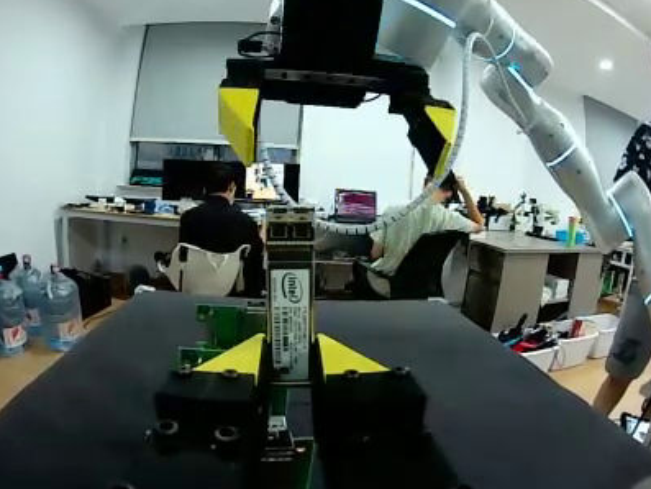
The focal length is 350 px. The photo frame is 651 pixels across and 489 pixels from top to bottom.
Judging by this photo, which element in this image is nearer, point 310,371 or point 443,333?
point 310,371

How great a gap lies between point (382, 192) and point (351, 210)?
0.453 metres

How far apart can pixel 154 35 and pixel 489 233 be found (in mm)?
3591

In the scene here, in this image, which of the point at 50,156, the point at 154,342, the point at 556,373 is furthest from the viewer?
the point at 50,156

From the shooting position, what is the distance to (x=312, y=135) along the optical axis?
299.8cm

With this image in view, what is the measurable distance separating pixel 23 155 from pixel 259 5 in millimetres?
2244

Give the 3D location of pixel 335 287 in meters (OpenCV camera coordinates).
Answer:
(0.087, 0.376, 2.971)

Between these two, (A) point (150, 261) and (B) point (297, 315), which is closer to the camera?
(B) point (297, 315)

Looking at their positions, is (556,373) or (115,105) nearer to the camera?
(556,373)

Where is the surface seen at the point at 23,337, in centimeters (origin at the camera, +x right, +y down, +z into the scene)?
(-161.5, 57.5, 130.2)

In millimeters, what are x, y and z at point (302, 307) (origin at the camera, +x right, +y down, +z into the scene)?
(-8, 22, 117)

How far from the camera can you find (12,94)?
1.382 meters

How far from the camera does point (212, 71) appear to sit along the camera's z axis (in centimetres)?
280.8

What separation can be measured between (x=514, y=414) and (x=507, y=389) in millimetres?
59

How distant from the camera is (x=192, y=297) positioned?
2.246ft

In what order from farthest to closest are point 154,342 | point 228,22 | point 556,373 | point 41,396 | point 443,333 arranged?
1. point 228,22
2. point 556,373
3. point 443,333
4. point 154,342
5. point 41,396

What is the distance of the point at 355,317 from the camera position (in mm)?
660

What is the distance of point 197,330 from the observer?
53.4 cm

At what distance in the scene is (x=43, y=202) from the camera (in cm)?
194.5

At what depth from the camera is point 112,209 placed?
91.78 inches

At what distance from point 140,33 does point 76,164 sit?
1547 millimetres

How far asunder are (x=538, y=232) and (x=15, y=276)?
3974 millimetres

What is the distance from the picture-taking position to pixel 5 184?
1.502 metres
